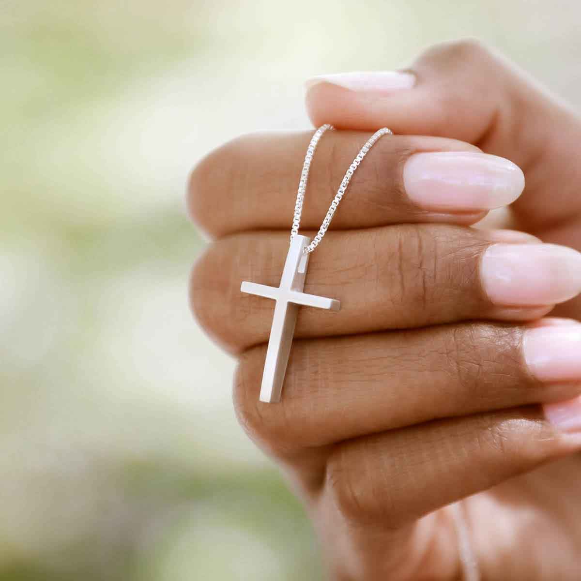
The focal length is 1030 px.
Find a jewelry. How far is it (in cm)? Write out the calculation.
Location: (298, 275)
Endpoints: (261, 401), (330, 127)
Size in the image = √((330 - 261)² + (401 - 127)²) = 283 px
True size ≈ 4.8 cm
Distance from the camera = focal length × true size / size in the image = 1030 × 4.8 / 283 = 17.5 cm
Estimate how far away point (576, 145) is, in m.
0.207
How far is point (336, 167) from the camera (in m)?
0.182
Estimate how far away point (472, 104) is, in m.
0.198
